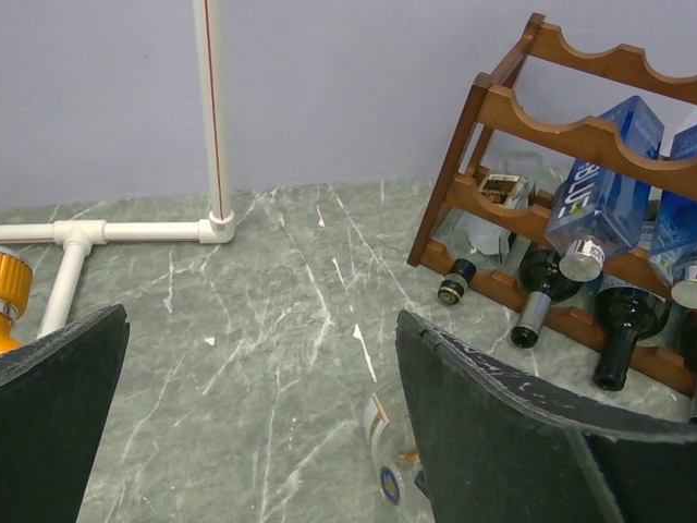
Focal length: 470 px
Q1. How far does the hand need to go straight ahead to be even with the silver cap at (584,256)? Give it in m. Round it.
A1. 0.20

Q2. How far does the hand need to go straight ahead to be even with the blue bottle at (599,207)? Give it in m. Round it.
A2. 0.24

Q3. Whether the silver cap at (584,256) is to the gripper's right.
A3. yep

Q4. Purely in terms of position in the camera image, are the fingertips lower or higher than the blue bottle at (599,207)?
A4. lower

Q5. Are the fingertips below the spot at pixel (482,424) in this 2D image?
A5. nope

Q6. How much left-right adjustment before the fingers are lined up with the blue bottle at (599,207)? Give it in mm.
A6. 306 to the right

